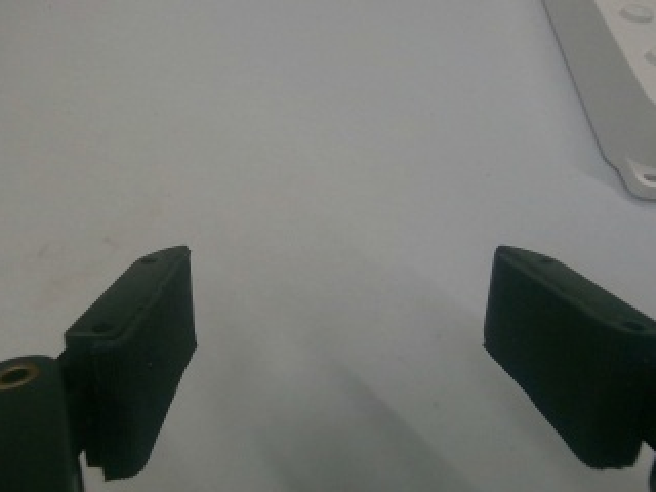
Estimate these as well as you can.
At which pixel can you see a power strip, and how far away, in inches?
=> (644, 83), 7.5 in
